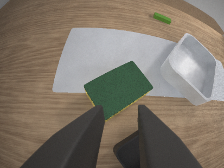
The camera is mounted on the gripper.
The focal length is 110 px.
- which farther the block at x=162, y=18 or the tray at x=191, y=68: The block.
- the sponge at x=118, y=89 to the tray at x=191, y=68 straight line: 26.4 cm.
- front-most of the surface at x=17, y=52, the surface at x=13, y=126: The surface at x=13, y=126.
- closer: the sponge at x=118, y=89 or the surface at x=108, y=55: The sponge at x=118, y=89.
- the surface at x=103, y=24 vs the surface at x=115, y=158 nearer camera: The surface at x=115, y=158.
